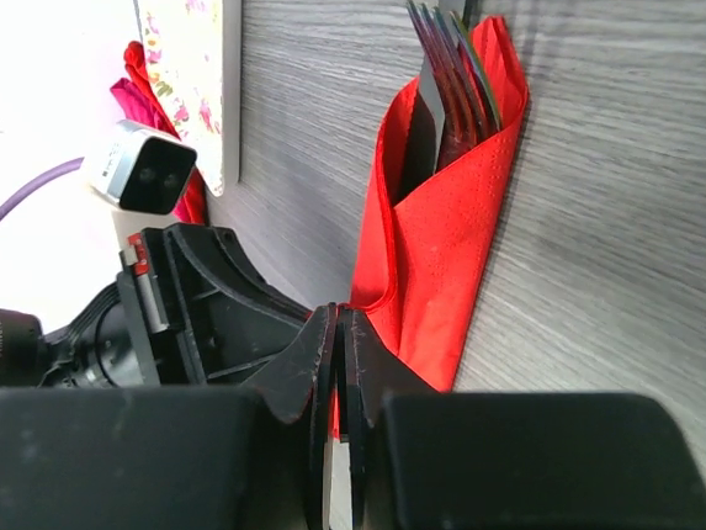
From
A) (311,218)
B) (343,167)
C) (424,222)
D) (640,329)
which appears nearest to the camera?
(640,329)

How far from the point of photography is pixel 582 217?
0.133m

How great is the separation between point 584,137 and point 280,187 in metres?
0.215

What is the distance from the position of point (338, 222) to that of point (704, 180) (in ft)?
0.568

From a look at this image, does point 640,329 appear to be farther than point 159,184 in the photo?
No

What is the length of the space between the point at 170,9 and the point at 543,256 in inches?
15.29

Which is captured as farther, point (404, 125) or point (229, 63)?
point (229, 63)

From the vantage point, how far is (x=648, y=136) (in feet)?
0.367

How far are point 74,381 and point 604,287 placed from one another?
0.824 ft

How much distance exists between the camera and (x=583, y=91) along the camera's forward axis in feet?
0.401

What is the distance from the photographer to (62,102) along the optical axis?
578 millimetres

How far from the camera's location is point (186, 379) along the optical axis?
23.3 cm

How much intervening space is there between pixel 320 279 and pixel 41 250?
0.535 meters

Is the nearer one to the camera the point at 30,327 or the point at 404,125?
the point at 404,125

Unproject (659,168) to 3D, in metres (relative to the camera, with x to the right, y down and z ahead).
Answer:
(0.071, -0.023, 0.112)

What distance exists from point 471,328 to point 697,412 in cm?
7.9

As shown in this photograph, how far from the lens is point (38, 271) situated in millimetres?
655

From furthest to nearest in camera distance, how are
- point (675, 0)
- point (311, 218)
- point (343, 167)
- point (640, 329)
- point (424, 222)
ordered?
point (311, 218), point (343, 167), point (424, 222), point (640, 329), point (675, 0)

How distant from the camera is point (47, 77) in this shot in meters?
0.558

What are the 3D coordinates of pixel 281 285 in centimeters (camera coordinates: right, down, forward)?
(-5.3, 1.5, 35.9)

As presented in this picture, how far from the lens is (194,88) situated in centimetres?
40.3

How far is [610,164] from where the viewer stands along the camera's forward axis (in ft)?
0.398

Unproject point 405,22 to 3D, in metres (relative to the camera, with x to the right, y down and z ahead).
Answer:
(0.019, -0.087, 0.171)
